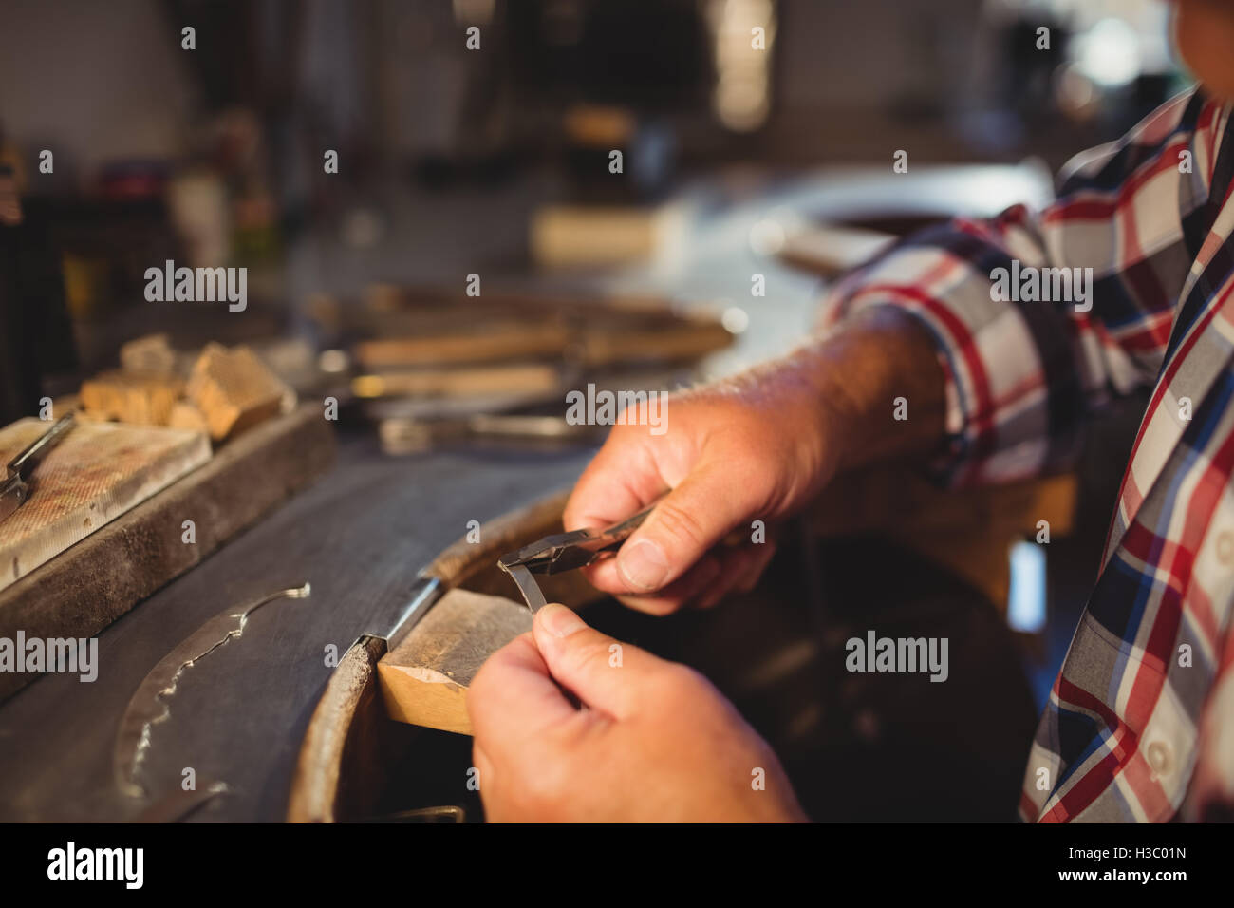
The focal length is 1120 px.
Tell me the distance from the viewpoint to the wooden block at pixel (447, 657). 42.8 cm
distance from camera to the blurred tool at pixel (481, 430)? 64.0 cm
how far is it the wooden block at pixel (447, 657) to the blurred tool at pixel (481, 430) 23.1 cm
